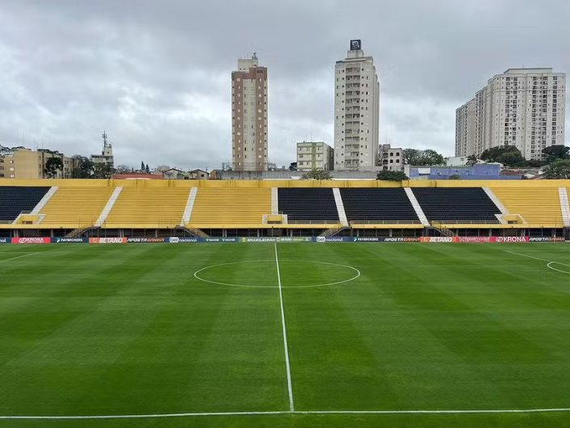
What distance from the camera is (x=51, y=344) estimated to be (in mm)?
15399

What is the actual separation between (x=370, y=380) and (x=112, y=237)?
1713 inches

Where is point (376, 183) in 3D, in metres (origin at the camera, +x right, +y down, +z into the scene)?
(14.03, -4.61, 67.49)

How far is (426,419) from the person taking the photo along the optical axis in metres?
10.6

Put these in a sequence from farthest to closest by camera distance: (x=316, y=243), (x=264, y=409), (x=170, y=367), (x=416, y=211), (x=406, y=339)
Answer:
(x=416, y=211) → (x=316, y=243) → (x=406, y=339) → (x=170, y=367) → (x=264, y=409)

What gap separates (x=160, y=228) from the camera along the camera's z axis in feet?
173

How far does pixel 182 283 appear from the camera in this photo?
82.9 feet

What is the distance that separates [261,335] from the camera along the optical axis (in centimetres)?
1634

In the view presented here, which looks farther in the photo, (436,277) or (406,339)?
(436,277)

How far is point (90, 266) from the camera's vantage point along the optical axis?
31.6m

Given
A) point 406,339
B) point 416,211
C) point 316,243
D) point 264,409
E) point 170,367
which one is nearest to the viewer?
point 264,409

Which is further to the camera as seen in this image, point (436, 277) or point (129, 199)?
point (129, 199)

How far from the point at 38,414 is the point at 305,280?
55.8 ft

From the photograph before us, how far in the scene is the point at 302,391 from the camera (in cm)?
1191

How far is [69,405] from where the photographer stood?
36.7 ft

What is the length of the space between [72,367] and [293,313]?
8886 millimetres

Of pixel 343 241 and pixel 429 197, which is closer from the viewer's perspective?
pixel 343 241

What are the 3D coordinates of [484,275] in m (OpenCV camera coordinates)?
(12.49, 3.87, 27.76)

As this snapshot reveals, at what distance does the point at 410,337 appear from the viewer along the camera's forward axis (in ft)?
53.0

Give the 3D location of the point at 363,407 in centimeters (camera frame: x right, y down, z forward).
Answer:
(197, 486, 1112)

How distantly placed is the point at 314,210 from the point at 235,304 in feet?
128

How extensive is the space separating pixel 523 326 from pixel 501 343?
261 cm

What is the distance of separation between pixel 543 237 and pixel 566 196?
14.4 metres
